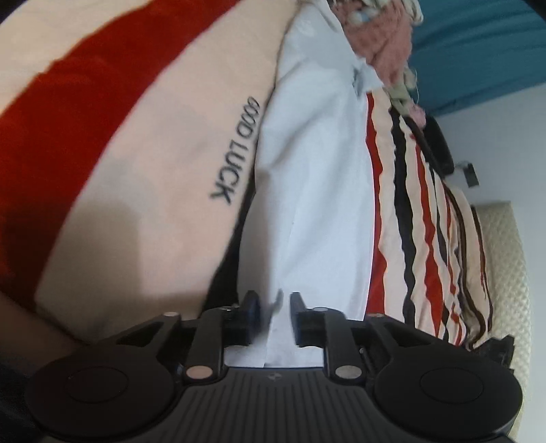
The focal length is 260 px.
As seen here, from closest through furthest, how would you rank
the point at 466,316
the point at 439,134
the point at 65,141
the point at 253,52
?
the point at 65,141, the point at 253,52, the point at 466,316, the point at 439,134

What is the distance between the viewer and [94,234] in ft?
0.427

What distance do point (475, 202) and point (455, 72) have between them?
3.323 feet

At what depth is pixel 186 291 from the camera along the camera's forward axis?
0.548 feet

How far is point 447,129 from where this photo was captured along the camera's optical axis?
1.609 metres

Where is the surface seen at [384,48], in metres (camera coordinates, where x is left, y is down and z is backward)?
(-0.512, -0.865, -0.837)

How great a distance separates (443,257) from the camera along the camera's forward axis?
75.5cm

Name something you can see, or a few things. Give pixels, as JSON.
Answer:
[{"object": "blue curtain", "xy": [478, 51]}, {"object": "beige quilted panel", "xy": [512, 273]}, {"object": "white garment", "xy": [314, 191]}]

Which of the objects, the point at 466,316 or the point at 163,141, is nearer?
the point at 163,141

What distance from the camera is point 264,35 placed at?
285 mm

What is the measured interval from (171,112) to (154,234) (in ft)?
0.329

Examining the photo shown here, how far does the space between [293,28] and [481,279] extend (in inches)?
51.47

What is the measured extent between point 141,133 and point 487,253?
5.502 ft

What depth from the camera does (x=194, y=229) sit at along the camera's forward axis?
178 millimetres

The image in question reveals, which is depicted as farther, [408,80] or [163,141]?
[408,80]

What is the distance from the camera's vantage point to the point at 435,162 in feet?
4.288

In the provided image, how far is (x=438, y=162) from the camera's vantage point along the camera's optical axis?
1.504 m

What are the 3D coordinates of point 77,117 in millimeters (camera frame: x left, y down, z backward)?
(131, -82, -120)
